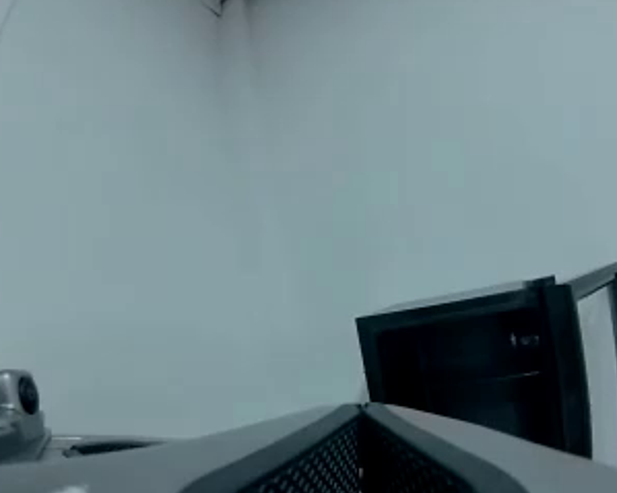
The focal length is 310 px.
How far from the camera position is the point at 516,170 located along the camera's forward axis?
79.8 centimetres

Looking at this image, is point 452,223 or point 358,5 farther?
point 358,5

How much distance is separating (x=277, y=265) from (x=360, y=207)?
392mm

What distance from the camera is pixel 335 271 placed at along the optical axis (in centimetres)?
109.2

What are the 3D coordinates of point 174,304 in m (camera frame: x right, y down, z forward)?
(-0.451, 0.188, 1.020)

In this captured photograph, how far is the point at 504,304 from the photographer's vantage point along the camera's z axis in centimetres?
48.0

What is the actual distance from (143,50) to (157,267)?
87.7 cm

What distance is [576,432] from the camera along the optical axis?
348 millimetres

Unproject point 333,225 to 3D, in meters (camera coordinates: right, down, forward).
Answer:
(0.087, -0.074, 1.108)

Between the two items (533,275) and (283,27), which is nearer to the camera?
(533,275)

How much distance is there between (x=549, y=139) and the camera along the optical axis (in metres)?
0.746

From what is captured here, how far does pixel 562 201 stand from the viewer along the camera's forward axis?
0.722 meters

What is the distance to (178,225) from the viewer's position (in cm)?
110.8

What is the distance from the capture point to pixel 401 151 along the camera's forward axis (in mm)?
996

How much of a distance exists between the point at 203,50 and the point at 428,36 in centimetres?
103.8

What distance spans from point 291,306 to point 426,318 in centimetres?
69.1
